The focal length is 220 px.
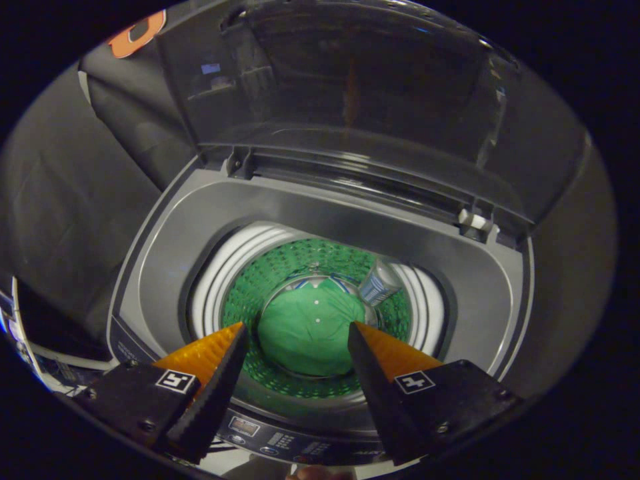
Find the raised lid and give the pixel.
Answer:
(350,87)

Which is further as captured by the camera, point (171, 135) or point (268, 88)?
point (171, 135)

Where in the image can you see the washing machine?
(170, 267)

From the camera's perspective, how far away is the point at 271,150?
7.23 inches

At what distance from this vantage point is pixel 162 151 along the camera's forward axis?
1.949ft

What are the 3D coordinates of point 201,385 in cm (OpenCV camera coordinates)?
(-5.0, 7.4, 6.1)

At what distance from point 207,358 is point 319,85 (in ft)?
0.711

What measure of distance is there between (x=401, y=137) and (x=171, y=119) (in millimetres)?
726

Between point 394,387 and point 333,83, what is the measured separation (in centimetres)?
20.9

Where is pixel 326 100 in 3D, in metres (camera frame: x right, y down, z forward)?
(0.008, -0.124, 0.131)

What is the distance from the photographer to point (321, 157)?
176mm

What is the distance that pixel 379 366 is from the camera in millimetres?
87

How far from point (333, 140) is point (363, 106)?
0.147 ft

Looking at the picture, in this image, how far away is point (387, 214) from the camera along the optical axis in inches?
6.36

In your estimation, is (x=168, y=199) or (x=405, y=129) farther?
(x=168, y=199)

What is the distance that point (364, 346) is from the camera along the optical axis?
0.114 meters

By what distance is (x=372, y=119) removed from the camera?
5.42 inches

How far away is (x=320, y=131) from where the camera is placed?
0.522ft

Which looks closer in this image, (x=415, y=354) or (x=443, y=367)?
(x=443, y=367)
